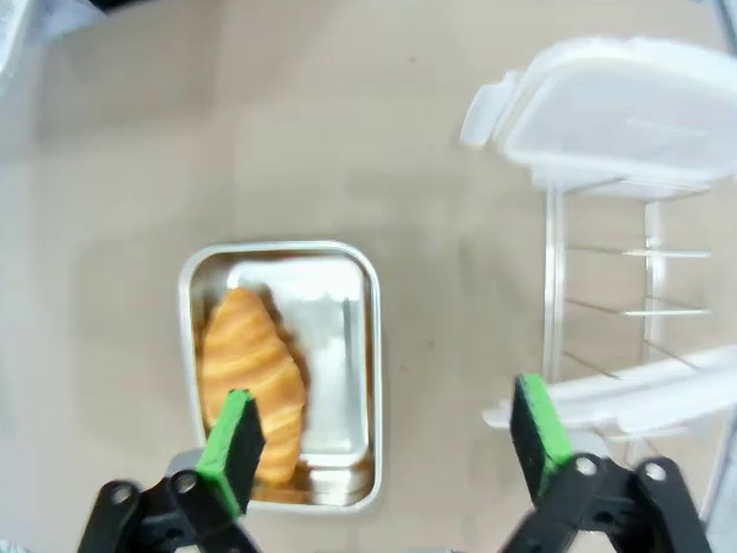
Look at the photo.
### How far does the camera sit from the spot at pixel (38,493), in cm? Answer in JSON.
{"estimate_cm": 36.7}

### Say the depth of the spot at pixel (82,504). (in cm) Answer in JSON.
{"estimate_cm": 36.2}

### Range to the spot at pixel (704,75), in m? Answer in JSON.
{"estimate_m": 0.136}

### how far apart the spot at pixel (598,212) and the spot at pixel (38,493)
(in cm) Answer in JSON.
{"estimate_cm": 63.3}

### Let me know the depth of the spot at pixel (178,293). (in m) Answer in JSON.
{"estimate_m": 0.331}

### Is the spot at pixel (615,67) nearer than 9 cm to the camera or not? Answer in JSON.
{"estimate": false}

